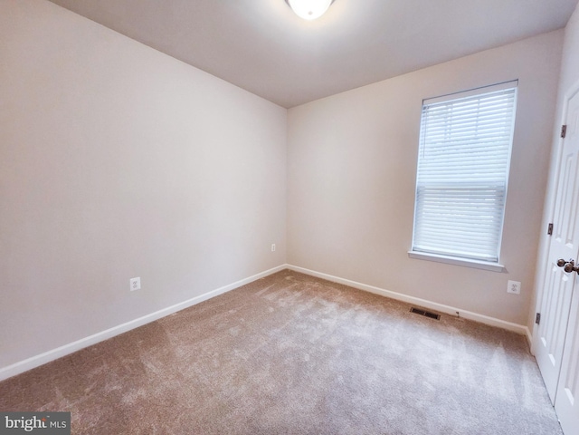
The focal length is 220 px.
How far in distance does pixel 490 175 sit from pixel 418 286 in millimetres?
1329

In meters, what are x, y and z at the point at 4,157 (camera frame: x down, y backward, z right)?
(-0.39, -1.45, -1.85)

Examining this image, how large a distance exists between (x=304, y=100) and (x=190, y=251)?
2524 millimetres

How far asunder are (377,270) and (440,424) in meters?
1.68

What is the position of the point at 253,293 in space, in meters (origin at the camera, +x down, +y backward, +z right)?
(0.96, -2.84, -0.45)

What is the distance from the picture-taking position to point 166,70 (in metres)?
2.15

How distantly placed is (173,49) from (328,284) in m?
3.16

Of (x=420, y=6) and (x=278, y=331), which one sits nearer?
(x=420, y=6)

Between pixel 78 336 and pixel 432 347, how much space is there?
9.48 ft

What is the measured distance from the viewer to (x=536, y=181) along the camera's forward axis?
1902 mm

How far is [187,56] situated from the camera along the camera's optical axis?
2176mm

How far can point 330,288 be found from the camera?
3.02 m

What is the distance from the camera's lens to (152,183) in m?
2.14

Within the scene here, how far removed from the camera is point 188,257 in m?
2.47

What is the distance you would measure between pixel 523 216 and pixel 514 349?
1115 mm

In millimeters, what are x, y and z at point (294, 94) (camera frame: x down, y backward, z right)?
(-1642, -3008, 67)

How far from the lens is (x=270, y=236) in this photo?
347 cm

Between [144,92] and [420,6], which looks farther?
[144,92]

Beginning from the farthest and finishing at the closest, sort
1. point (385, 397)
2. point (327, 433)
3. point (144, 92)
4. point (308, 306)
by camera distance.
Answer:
point (308, 306)
point (144, 92)
point (385, 397)
point (327, 433)

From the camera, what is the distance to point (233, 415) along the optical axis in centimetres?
128

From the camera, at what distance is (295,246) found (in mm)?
3662

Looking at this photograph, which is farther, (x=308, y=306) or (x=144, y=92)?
(x=308, y=306)

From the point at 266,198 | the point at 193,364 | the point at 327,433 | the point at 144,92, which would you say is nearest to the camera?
the point at 327,433
